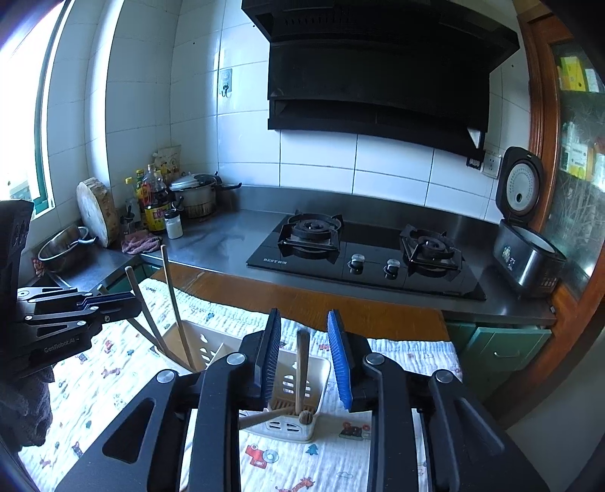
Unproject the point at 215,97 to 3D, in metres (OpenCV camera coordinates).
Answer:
(-0.413, -0.769, 0.866)

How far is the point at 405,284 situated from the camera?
0.608 meters

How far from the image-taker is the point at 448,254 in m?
0.674

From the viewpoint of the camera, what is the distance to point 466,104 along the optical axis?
56.4 centimetres

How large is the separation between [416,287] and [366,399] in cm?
61.0

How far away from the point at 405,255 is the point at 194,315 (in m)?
0.672

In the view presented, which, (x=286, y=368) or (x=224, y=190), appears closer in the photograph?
(x=286, y=368)

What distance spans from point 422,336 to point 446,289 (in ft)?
0.811

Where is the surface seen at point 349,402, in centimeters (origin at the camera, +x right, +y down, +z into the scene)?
(1.7, 5.0, 6.8)

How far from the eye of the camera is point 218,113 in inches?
35.73

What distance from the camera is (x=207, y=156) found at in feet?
3.384

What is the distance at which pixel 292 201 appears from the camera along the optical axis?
3.342 ft

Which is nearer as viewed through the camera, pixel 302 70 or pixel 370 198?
pixel 302 70

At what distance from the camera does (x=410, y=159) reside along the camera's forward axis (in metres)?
0.822

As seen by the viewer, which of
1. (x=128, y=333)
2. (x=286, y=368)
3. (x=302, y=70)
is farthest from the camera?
(x=302, y=70)

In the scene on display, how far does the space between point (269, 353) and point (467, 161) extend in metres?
1.066

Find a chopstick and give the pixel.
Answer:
[303, 363]

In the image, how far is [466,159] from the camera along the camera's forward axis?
73.9cm
